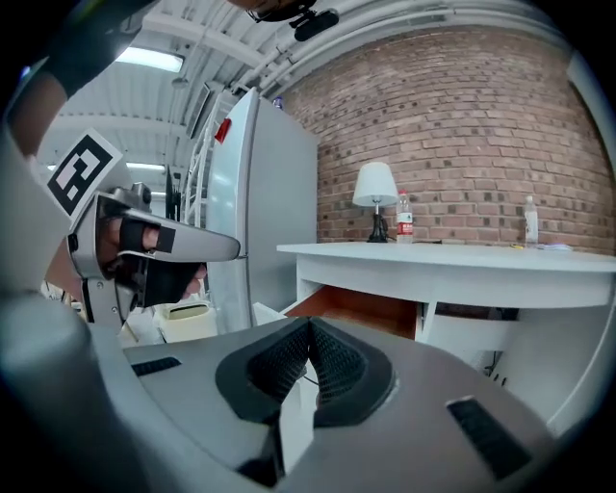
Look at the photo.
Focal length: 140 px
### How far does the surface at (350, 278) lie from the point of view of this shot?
29.3 cm.

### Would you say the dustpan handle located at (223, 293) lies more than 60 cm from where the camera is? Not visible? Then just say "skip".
skip

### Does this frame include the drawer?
Yes.

